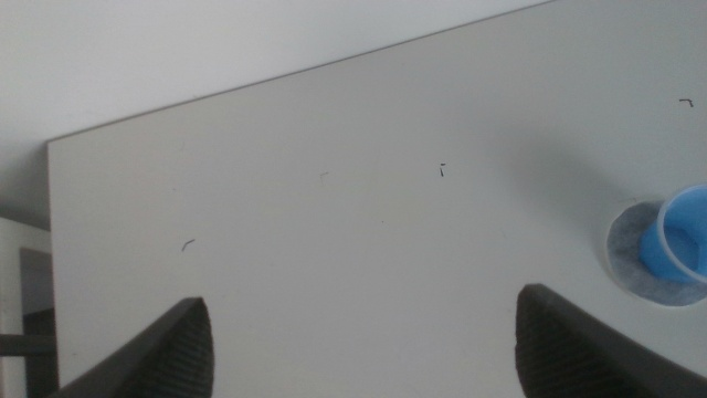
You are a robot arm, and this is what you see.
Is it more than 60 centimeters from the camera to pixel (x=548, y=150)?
No
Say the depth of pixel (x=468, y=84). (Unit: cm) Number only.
48.3
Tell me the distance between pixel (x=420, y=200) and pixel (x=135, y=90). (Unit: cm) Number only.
29.8
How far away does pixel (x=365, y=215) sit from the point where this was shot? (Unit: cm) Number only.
45.8
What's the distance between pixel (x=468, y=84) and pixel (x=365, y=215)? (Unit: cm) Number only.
16.2
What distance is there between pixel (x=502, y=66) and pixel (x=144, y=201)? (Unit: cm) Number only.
37.3
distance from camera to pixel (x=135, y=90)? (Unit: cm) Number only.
49.4
